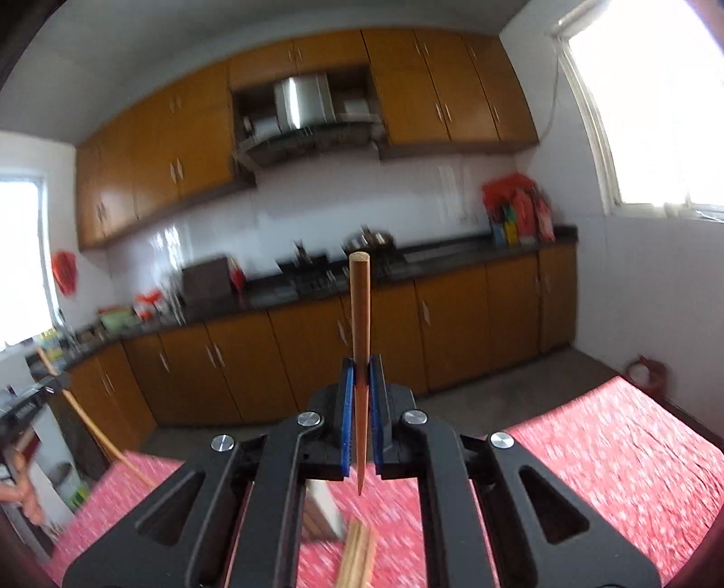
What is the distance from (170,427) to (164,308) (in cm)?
90.3

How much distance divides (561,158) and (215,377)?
2580mm

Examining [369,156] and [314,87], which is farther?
[369,156]

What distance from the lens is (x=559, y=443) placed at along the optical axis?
0.342 m

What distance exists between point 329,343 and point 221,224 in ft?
3.947

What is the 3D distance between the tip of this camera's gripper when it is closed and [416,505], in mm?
345

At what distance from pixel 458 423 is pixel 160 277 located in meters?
2.209

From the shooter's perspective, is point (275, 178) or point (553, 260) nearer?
point (553, 260)

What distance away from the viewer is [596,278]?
4.245 feet

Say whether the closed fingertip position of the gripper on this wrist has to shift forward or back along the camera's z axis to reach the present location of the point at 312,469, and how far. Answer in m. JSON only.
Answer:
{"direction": "back", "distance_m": 0.068}

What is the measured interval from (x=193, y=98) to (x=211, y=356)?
66.01 inches

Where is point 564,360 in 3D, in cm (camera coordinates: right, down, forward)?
(136.2, 44.8, 147.6)

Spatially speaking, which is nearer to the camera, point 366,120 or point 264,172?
point 366,120

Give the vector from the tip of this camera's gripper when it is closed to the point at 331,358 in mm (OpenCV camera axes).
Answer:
(-157, 305, 1311)

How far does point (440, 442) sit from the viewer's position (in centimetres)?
6.3

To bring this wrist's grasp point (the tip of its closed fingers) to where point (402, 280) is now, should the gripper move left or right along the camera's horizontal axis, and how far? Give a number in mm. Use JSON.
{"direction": "right", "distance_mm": 205}

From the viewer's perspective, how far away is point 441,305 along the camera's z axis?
1.427 m

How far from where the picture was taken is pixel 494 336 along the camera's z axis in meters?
1.496

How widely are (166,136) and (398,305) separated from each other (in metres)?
1.853

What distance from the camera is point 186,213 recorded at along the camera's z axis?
1.774 meters

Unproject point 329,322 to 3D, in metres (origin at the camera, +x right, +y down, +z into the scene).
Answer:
(-0.161, 0.145, 1.399)

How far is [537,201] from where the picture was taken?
1513mm

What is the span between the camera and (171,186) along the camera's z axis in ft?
4.496

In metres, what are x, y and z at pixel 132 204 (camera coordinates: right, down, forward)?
(-1.568, -0.612, 1.361)

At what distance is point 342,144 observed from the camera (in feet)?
5.308
